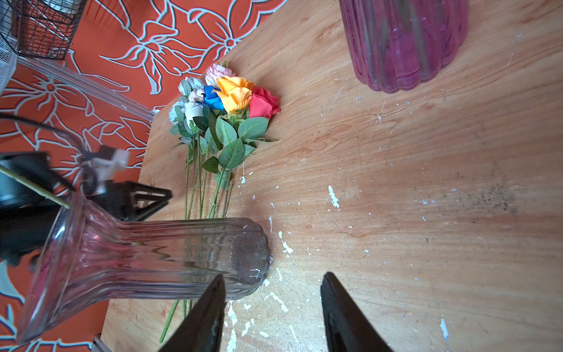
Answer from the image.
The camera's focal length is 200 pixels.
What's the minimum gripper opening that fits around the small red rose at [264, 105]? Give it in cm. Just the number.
4.9
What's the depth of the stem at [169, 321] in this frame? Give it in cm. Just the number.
38.4
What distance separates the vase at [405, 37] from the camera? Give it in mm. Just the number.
176
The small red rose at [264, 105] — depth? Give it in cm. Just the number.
32.4
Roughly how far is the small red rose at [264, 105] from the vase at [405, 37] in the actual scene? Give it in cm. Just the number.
19.9
